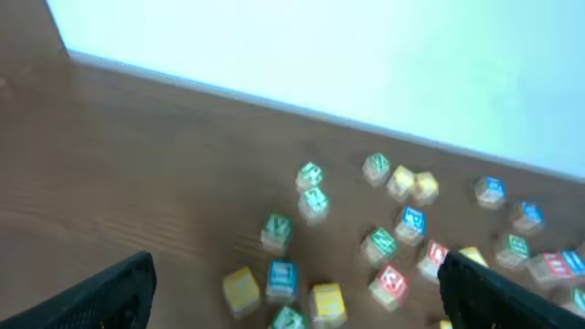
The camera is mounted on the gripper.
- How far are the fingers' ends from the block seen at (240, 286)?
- The block seen at (240, 286) is 24.7 centimetres away.
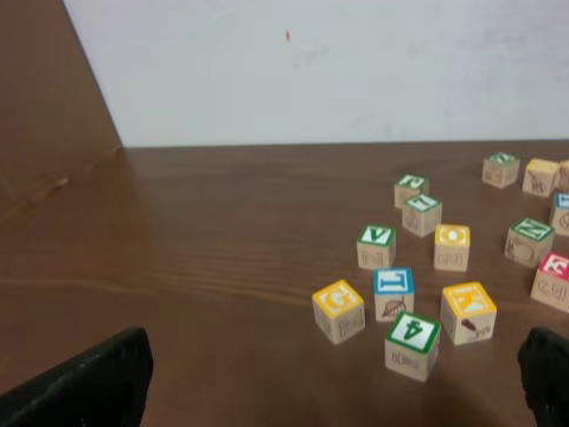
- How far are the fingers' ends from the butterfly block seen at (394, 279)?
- The butterfly block seen at (394, 279) is 21.7 centimetres away.
